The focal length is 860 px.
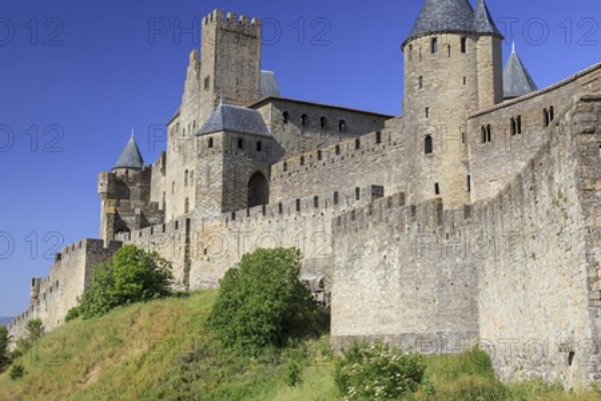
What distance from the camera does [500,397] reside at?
1468cm

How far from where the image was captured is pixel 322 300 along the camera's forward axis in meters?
32.0

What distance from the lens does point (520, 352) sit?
51.8 feet

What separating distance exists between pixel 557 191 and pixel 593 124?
1557 millimetres

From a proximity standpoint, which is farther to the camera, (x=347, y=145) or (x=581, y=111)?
(x=347, y=145)

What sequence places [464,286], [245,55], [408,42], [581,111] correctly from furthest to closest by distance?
[245,55] > [408,42] > [464,286] > [581,111]

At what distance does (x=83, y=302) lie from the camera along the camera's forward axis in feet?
141

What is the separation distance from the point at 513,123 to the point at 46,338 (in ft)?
78.3

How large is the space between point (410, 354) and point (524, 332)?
523 cm

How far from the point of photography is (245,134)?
47.6 metres

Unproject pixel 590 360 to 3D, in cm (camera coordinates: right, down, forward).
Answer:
(379, 208, 1143)

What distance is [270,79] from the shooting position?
2292 inches

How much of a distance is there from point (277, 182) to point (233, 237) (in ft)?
17.9

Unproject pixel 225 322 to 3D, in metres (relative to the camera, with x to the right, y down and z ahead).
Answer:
(-2.69, 4.34, 30.74)

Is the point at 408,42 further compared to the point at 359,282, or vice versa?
the point at 408,42

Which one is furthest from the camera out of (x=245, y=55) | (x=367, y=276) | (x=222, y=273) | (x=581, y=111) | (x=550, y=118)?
(x=245, y=55)

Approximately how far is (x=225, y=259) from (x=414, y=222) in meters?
21.1

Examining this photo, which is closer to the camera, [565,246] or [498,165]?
[565,246]

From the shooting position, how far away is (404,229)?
2370 cm

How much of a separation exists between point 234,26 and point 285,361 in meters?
31.9

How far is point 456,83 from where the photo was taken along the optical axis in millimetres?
34980

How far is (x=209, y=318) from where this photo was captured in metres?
32.4

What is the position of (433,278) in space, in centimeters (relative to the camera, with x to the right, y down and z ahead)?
(337, 198, 2205)
